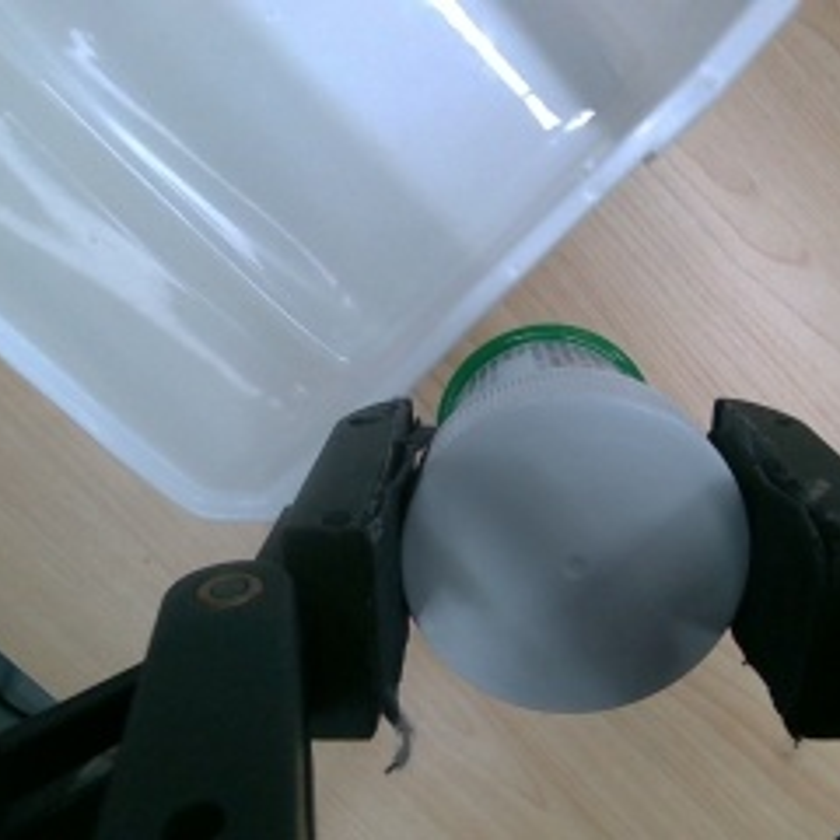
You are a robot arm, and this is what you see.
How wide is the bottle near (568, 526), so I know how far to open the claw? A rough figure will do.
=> About 0.04 meters
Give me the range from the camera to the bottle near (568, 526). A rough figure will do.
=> About 0.08 meters
